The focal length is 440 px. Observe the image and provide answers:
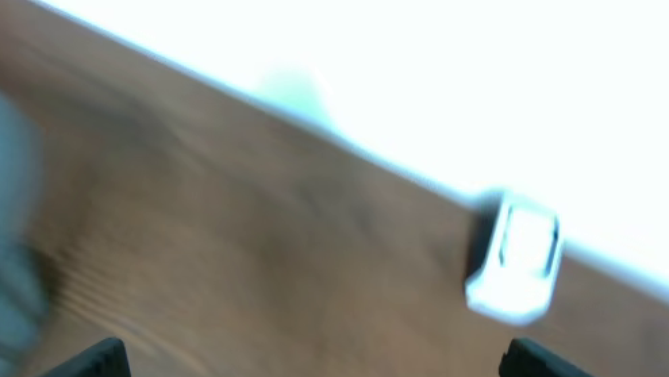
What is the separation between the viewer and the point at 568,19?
0.410 m

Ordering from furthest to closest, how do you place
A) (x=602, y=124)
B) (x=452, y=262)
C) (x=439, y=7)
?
(x=452, y=262), (x=602, y=124), (x=439, y=7)

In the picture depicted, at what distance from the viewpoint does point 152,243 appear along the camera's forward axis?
1.564ft

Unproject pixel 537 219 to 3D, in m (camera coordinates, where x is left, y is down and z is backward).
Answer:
(-0.247, 0.039, -0.547)

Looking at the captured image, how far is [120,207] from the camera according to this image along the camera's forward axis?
0.485m

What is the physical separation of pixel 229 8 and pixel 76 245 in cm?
31.5

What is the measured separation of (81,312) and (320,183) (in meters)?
0.314

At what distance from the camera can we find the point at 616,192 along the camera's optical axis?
1.809ft

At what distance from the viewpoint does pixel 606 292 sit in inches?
25.19

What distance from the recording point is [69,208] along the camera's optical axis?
0.468 m

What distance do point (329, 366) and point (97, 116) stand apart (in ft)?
1.339

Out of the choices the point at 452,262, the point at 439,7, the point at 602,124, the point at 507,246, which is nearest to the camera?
the point at 439,7

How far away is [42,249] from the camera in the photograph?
1.441 feet

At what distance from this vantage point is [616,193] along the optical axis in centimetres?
55.3

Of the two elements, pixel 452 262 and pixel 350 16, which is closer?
pixel 350 16

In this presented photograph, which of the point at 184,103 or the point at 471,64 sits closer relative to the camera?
the point at 471,64

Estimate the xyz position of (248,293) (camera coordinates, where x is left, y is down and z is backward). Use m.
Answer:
(0.097, 0.118, -0.483)

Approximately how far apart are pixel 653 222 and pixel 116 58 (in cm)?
72.9

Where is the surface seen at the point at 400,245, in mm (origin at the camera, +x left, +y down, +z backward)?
(-85, 74, -572)

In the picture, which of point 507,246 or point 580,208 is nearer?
point 507,246

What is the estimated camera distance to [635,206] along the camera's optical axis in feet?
1.839

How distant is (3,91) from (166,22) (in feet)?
0.698

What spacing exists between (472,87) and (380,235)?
20.9 centimetres
